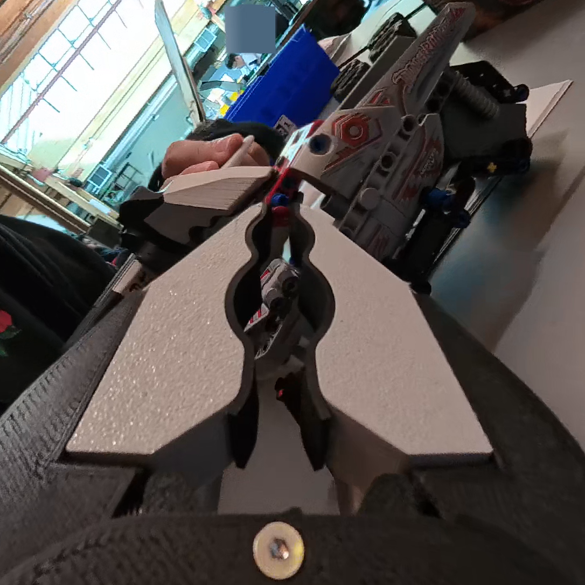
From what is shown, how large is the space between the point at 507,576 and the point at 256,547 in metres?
0.028

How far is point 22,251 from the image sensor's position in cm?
37.2

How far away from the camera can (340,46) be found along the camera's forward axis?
900mm

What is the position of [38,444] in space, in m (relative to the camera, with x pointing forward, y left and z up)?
(0.066, 0.038, -0.022)

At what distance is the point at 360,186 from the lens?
0.494 ft

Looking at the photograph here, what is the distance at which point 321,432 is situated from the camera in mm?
75

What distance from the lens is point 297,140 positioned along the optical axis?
6.42 inches

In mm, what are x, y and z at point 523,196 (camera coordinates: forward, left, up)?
(191, -101, 43)

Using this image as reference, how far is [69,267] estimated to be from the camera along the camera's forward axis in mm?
403

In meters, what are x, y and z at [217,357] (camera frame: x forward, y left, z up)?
(0.080, 0.014, -0.011)

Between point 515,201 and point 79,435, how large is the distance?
193 millimetres

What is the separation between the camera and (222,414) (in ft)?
0.234

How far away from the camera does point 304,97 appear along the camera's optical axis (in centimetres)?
64.8

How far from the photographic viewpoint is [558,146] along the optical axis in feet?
0.624
